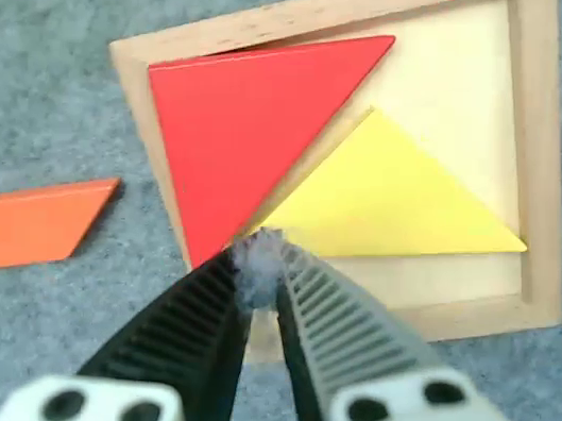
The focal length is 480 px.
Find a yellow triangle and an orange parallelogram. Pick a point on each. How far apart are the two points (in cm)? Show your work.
Yellow triangle: at (391, 201), depth ≈ 15.7 cm
Orange parallelogram: at (31, 223), depth ≈ 16.2 cm
Gap across the image ≈ 12.0 cm
Depth gap = 16.2 − 15.7 = 0.5 cm
Straight-line distance = √(gap across the image² + depth gap²) = √(12.0² + 0.5²) = 12.0 cm
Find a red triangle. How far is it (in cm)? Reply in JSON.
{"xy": [233, 128], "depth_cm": 14.6}
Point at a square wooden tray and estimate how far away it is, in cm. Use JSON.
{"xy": [540, 133], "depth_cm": 14.8}
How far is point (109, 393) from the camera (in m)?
0.074
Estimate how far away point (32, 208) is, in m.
0.160
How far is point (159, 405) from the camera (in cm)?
7.2
